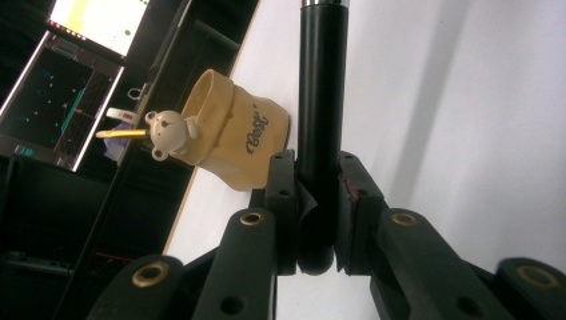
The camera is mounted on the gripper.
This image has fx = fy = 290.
Can you estimate how far the black handle located at (321, 100) is from the cup located at (232, 140)?
1. 14.2 centimetres
2. 23.8 centimetres
Answer:
1
Compare the black handle located at (321, 100) with the cup located at (232, 140): which one is closer to the camera?
1. the black handle
2. the cup
Answer:
1
I want to know how far the small bear located at (167, 132) is from the camera.
1. 11.1 centimetres
2. 19.1 centimetres
Answer:
2
